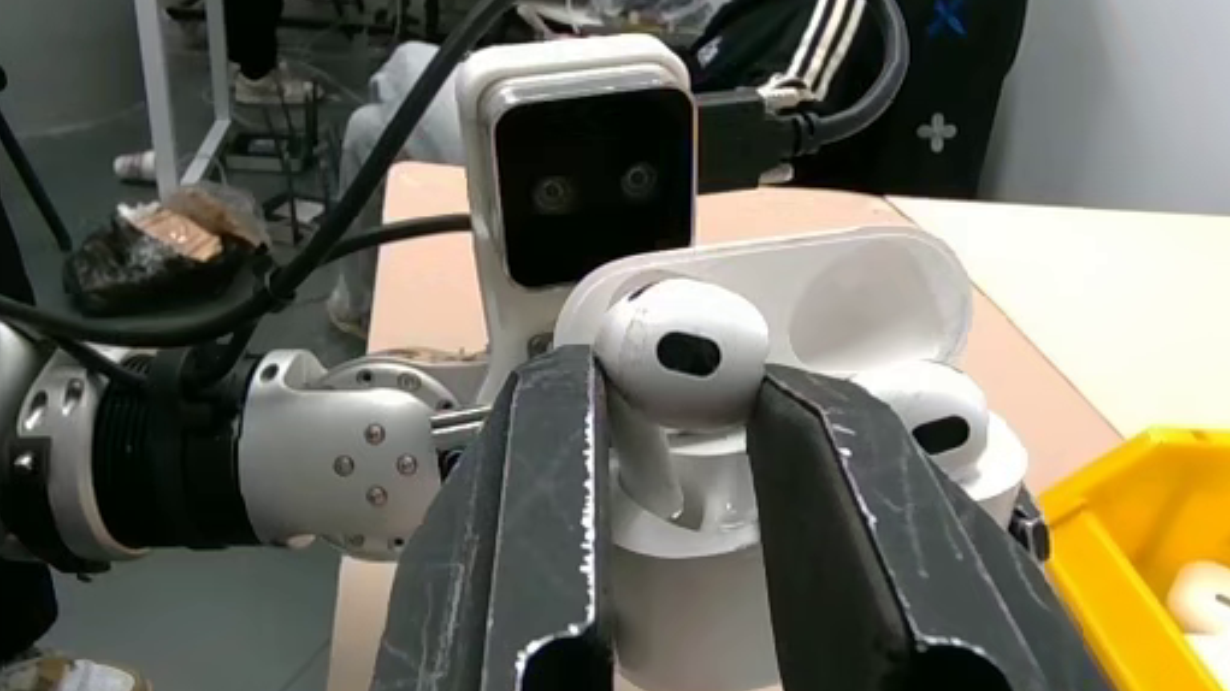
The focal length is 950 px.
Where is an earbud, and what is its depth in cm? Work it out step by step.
Location: (944, 410)
Endpoints: (898, 367), (983, 449)
Span in pixels = √((983 - 898)² + (449 - 367)²) = 118 px
Actual span ≈ 1.6 cm
Distance from the camera = focal length × actual span / span in pixels = 950 × 1.6 / 118 = 12.9 cm
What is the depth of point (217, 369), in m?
0.25
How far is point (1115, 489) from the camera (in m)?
0.37
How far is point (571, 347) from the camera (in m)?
0.10
